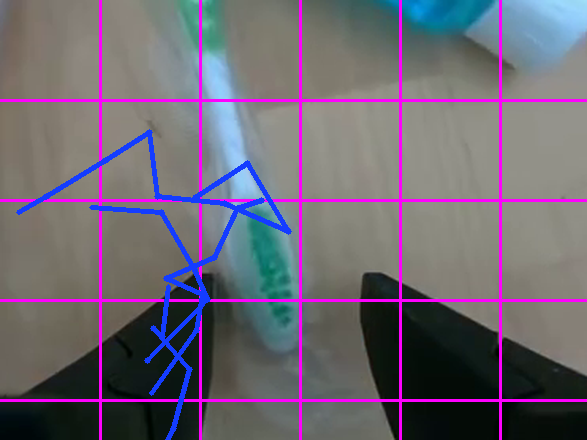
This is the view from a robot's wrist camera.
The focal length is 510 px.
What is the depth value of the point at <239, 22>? The point at <239, 22> appears at a camera distance of 12.1 cm.
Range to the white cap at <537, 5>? In camera coordinates, the white cap at <537, 5> has a depth of 11.8 cm.
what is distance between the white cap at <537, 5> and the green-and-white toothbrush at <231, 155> As the crow flies, the white cap at <537, 5> to the green-and-white toothbrush at <231, 155> is 7.6 cm.
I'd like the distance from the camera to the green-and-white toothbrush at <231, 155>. The camera sees the green-and-white toothbrush at <231, 155> at a depth of 11.6 cm.
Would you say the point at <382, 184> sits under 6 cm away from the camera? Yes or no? No.
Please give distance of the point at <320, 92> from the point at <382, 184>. The real-world distance between the point at <320, 92> and the point at <382, 184> is approximately 2.6 cm.
